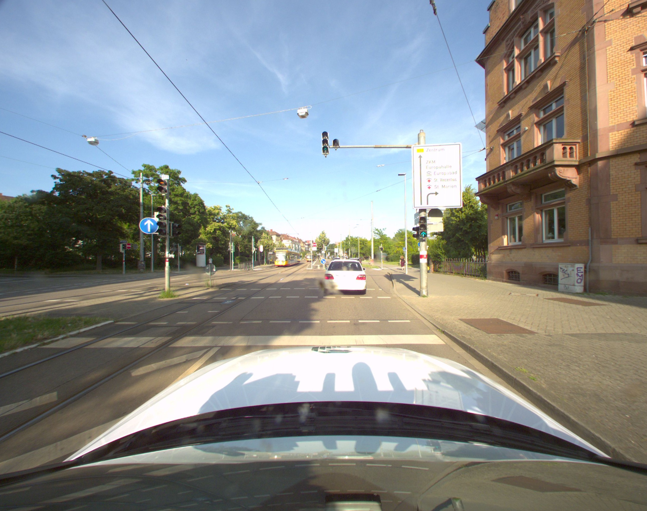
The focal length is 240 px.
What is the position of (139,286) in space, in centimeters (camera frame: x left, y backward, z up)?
(1082, -1390, -181)

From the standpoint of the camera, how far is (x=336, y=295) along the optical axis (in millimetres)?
9596

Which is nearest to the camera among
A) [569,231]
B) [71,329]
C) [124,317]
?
[71,329]

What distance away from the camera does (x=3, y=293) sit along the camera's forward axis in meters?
11.9

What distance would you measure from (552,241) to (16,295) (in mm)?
23959

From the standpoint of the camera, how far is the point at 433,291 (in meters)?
10.3

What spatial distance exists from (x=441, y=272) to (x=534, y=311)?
1341 cm

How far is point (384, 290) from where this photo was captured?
1148 centimetres

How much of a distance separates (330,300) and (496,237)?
10.4 metres

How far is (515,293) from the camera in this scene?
8875 mm

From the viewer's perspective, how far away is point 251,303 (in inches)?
315

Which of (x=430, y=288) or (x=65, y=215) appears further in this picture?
(x=65, y=215)

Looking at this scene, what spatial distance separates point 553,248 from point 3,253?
5174 centimetres

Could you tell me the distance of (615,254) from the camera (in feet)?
26.3

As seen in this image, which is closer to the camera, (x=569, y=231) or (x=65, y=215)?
(x=569, y=231)

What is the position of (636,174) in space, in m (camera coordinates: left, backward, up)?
(-9.83, -7.72, 2.52)

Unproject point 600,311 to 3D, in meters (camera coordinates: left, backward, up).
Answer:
(-6.69, -5.95, -1.38)

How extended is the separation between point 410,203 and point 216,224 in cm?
4256

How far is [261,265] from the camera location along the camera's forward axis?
43700 millimetres

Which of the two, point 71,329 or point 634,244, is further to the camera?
point 634,244

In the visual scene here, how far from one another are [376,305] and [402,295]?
8.75ft

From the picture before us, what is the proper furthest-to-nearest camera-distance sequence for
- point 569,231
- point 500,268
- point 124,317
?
point 500,268 → point 569,231 → point 124,317

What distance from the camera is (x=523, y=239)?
1135 cm
